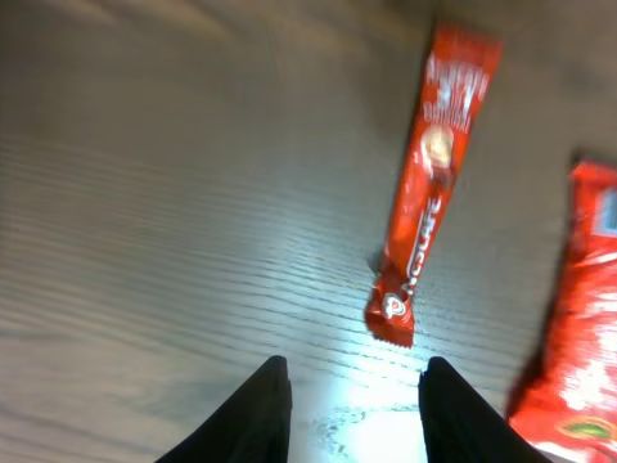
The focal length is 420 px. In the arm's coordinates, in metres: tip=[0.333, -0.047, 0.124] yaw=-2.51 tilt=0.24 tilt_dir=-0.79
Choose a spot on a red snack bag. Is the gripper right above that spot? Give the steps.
Red snack bag: at (460, 64)
Going straight down, the gripper lands at: (358, 243)
Offset right in the image: about 0.046 m
Offset up in the image: about 0.088 m
Image right, in the arm's axes = (cos(yaw), sin(yaw)) = (cos(-2.51), sin(-2.51)) = (-0.807, -0.590)
Image up, in the arm's axes = (-sin(yaw), cos(yaw)) = (0.590, -0.807)
Move = offset right * image right + offset up * image up = 0.046 * (-0.807, -0.590) + 0.088 * (0.590, -0.807) = (0.015, -0.098) m
Target = tip + move = (0.333, -0.047) + (0.015, -0.098) = (0.348, -0.145) m
Length of the move = sqrt(0.015^2 + (-0.098)^2) = 0.099 m
Lined up (within 0.02 m)? 0.099 >= 0.02, so no
